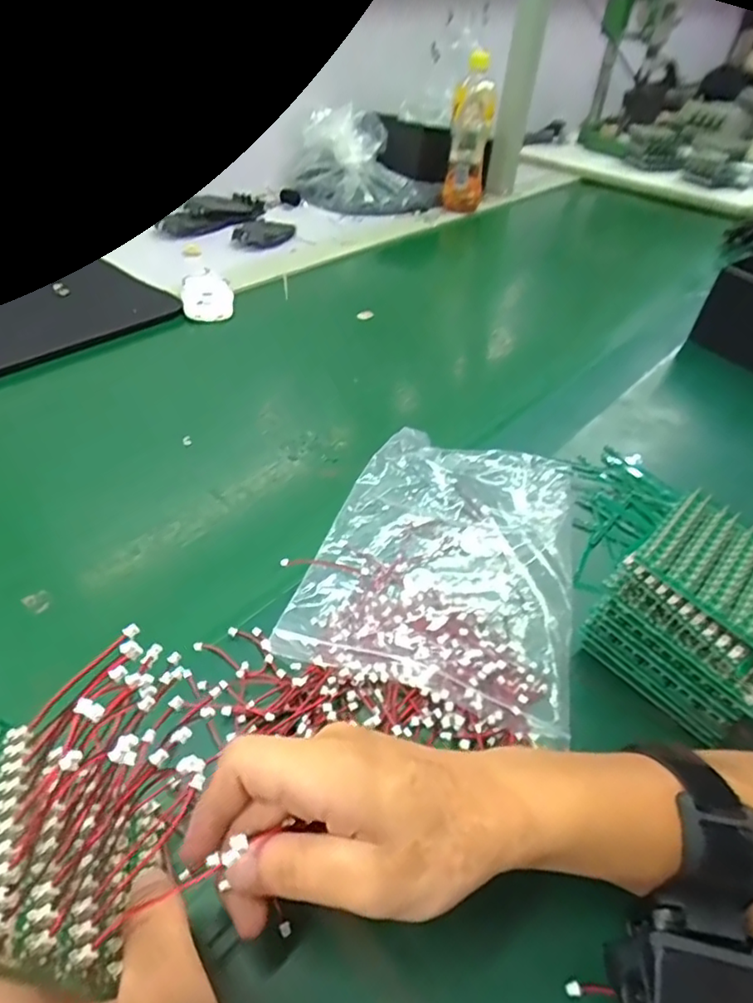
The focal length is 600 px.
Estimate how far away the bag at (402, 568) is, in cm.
41.3
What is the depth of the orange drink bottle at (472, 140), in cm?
96.3
